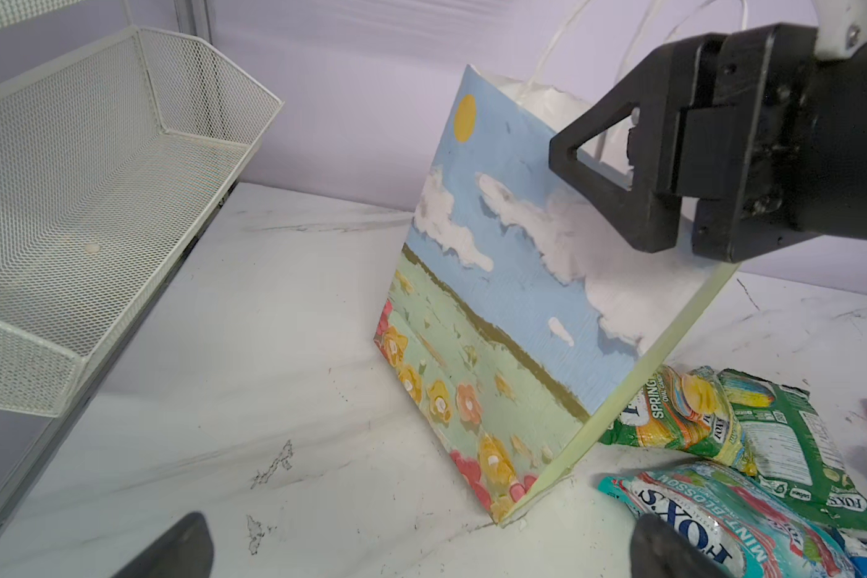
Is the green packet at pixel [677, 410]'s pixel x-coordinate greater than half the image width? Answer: yes
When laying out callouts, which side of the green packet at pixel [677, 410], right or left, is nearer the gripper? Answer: left
